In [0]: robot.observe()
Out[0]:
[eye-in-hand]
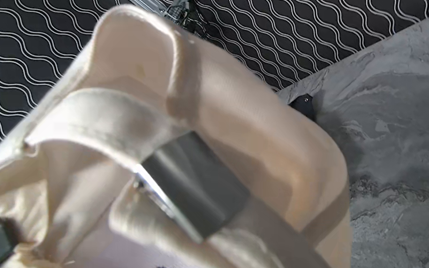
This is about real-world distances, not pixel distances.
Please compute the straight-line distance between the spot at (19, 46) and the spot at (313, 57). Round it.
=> As the crow flies, the spot at (19, 46) to the spot at (313, 57) is 71 centimetres.
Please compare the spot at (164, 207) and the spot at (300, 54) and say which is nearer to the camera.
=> Comparing the spot at (164, 207) with the spot at (300, 54), the nearer to the camera is the spot at (164, 207).
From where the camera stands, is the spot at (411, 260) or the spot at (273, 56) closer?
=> Of the spot at (411, 260) and the spot at (273, 56), the shallower in depth is the spot at (411, 260).
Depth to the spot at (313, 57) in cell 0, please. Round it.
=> The picture puts the spot at (313, 57) in cell 0 at a depth of 80 centimetres.
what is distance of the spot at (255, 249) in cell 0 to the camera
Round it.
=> The camera sees the spot at (255, 249) in cell 0 at a depth of 8 centimetres.
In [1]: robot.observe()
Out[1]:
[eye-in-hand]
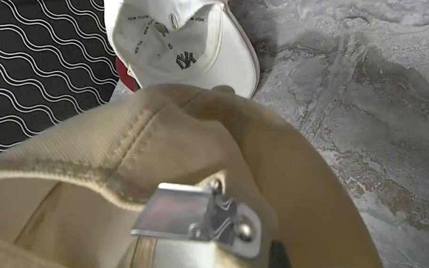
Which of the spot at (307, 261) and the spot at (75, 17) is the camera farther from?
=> In this photo, of the spot at (307, 261) and the spot at (75, 17), the more distant one is the spot at (75, 17).
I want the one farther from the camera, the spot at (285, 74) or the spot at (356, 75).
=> Between the spot at (285, 74) and the spot at (356, 75), the more distant from the lens is the spot at (285, 74).
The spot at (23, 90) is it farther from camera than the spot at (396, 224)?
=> Yes
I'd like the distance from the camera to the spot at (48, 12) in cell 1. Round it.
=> The camera sees the spot at (48, 12) in cell 1 at a depth of 78 centimetres.
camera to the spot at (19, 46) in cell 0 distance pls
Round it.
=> The camera is separated from the spot at (19, 46) in cell 0 by 79 centimetres.
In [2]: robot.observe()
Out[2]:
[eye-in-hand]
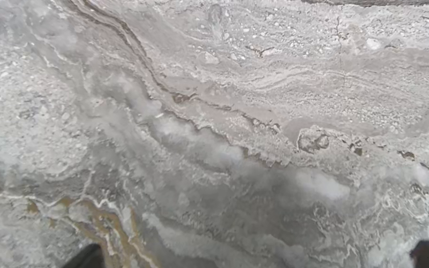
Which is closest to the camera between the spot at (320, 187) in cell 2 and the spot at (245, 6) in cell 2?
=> Depth-wise, of the spot at (320, 187) in cell 2 and the spot at (245, 6) in cell 2, the nearer is the spot at (320, 187) in cell 2.
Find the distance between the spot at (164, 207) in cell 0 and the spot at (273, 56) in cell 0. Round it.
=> The spot at (273, 56) in cell 0 lies at a distance from the spot at (164, 207) in cell 0 of about 85 centimetres.
